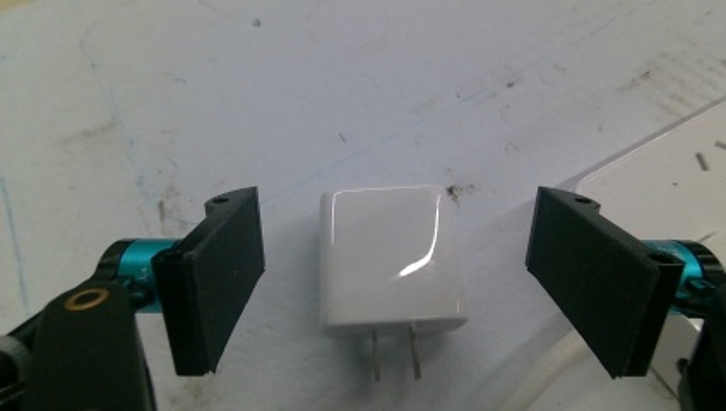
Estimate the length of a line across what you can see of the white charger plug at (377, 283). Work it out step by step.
Actual span ≈ 4.6 cm
Edges: (319, 286), (461, 279)
Span in the image = √((461 - 319)² + (286 - 279)²) = 142 px
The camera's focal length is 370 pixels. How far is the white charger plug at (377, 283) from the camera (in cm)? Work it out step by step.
Depth = focal length × actual span / span in the image = 370 × 4.6 / 142 = 12.0 cm
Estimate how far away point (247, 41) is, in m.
0.213
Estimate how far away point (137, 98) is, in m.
0.193
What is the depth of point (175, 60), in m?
0.206
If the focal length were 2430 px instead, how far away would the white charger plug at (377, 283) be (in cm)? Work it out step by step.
Depth = focal length × actual span / span in the image = 2430 × 4.6 / 142 = 78.7 cm
